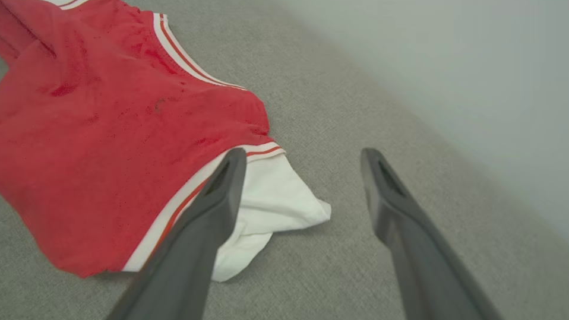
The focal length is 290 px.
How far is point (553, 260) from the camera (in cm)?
30.8
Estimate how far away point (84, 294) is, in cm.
18.4
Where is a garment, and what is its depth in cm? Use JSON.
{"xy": [100, 132], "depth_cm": 20.0}
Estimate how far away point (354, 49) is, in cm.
59.1
